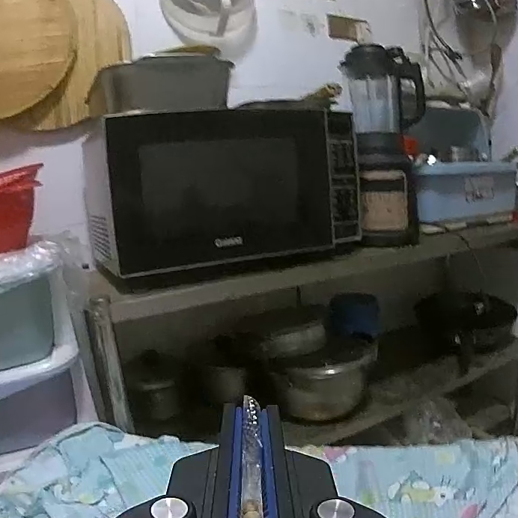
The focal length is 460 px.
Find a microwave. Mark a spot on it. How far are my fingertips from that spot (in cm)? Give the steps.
Where the fingertips would meet: pixel (252, 433), depth ≈ 12.9 cm
Microwave: pixel (218, 187), depth ≈ 71.9 cm
Ahead = object depth - fingertip depth = 71.9 - 12.9 = 59.0 cm
Right of the fingertips ≈ -5.1 cm
Down from the fingertips ≈ -22.7 cm
Straight-line distance = sqrt(ahead^2 + right^2 + down^2) = sqrt(59.0^2 + (-5.1)^2 + (-22.7)^2) = 63.4 cm
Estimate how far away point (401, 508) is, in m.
0.449
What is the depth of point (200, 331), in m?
1.134
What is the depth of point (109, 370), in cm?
68.4
